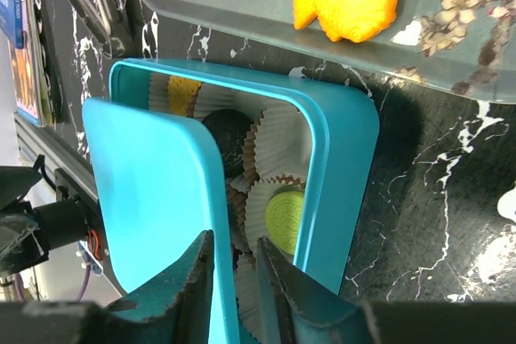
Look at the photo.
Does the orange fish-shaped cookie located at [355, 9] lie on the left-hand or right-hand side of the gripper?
Right.
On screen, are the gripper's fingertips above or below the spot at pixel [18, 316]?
Above.
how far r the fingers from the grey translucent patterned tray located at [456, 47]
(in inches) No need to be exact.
5 in.
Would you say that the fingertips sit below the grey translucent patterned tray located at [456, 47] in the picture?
Yes.
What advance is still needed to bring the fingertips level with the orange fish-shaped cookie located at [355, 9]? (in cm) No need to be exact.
8 cm.
